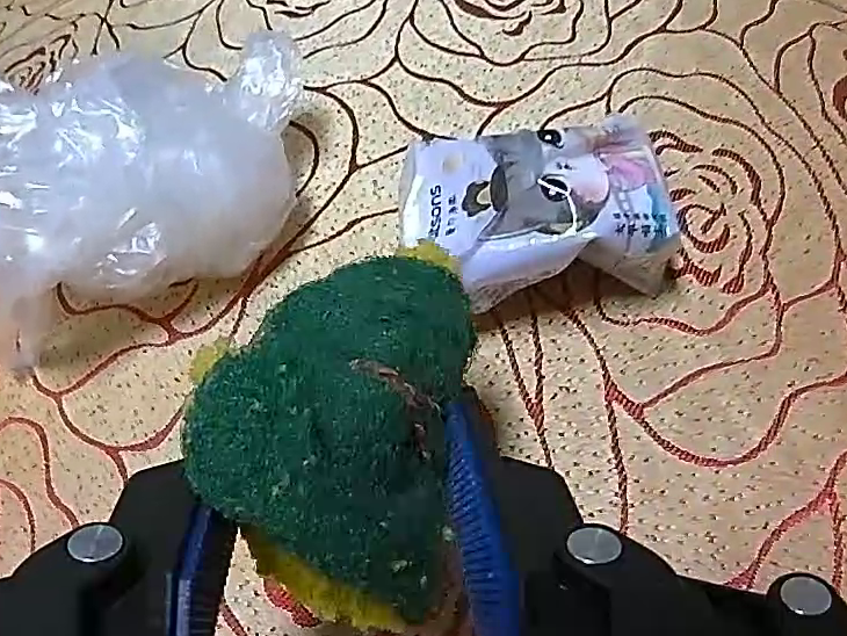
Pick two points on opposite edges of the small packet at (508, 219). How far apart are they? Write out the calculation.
Real span: about 6.8 cm
Edges: (402, 233), (668, 200)
Span in the image = sqrt((668 - 402)^2 + (233 - 200)^2) = 268 px
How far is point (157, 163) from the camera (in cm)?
18.6
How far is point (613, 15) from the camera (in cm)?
25.9
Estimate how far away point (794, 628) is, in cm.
5.7
